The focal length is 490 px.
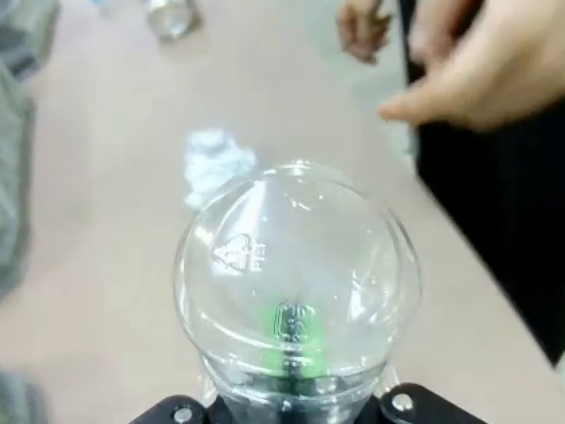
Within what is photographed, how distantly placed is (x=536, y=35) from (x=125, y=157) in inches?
12.54

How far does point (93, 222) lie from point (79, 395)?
137 mm

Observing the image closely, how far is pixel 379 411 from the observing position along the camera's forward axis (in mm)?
97

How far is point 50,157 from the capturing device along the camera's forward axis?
0.424 metres

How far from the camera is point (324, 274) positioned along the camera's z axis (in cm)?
10.4

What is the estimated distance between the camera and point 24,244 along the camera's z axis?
0.352 meters

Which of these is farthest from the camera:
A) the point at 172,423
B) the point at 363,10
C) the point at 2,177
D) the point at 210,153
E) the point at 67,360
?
the point at 363,10

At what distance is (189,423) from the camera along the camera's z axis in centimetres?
9.4

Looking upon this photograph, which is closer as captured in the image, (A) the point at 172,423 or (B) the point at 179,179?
(A) the point at 172,423

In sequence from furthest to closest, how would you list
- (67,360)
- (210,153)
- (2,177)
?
(2,177) → (210,153) → (67,360)

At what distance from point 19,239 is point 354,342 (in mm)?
332

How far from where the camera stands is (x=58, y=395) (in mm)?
267

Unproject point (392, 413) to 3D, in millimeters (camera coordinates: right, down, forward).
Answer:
(23, 42, 94)

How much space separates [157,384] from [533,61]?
25.5 centimetres

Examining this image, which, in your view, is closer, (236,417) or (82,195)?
(236,417)

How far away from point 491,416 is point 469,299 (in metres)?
0.065

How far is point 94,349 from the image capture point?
11.14 inches

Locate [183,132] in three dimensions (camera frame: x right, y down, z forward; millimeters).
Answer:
(-81, -65, 394)

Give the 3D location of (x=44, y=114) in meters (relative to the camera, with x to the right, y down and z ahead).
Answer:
(-0.253, -0.104, 0.477)

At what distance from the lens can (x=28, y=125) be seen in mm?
459

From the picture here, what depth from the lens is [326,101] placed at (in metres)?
0.376

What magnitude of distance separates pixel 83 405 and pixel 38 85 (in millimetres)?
422

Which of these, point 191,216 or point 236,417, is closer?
point 236,417
